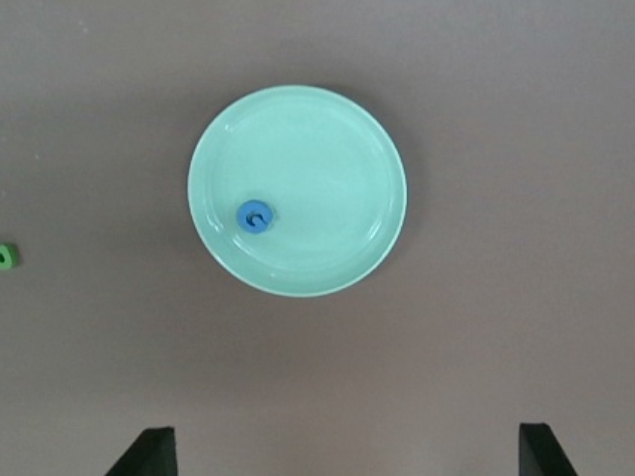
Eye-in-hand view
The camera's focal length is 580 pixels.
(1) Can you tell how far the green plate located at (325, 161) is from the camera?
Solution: The camera is 54.1 cm from the green plate located at (325, 161).
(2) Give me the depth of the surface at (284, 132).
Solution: 53.5 cm.
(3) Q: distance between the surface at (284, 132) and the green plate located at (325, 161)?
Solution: Somewhere around 4.5 cm.
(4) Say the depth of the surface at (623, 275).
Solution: 55.4 cm from the camera.
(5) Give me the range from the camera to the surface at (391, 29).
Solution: Estimated at 50.0 cm.
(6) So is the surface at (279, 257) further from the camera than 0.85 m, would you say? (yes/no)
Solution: no
